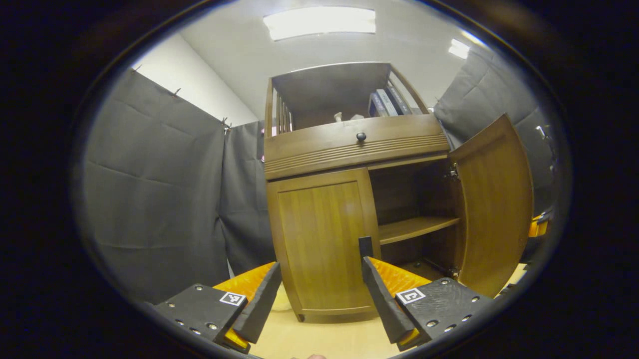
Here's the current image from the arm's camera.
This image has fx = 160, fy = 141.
Q1. which is nearer, pixel (264, 291) or the wooden shoe cabinet near (349, 149)
A1. pixel (264, 291)

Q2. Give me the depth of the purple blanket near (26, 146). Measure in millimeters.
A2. No purple blanket visible

Q3. Give the depth of pixel (391, 181) relative to the camera. Measure in millimeters.
A3. 702

